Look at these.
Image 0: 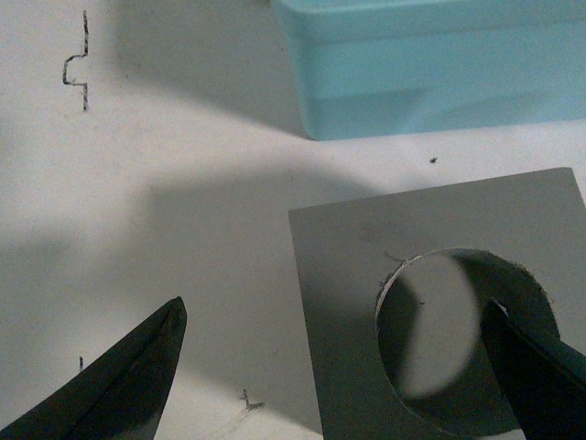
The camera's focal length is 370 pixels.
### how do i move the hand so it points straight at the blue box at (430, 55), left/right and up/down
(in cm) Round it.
Right by 4 cm, up by 6 cm.

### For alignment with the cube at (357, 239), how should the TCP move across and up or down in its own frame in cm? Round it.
Right by 1 cm, up by 1 cm.

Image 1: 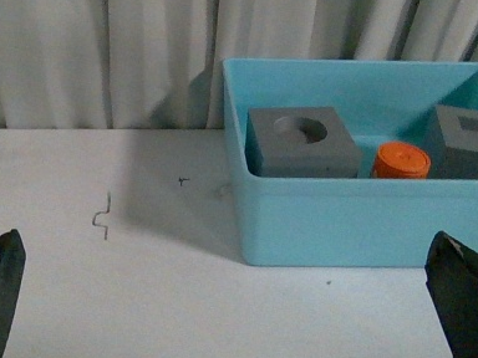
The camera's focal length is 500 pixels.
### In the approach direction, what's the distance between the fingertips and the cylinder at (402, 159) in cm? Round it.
~31 cm.

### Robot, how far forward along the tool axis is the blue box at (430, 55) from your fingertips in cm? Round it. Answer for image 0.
~6 cm.

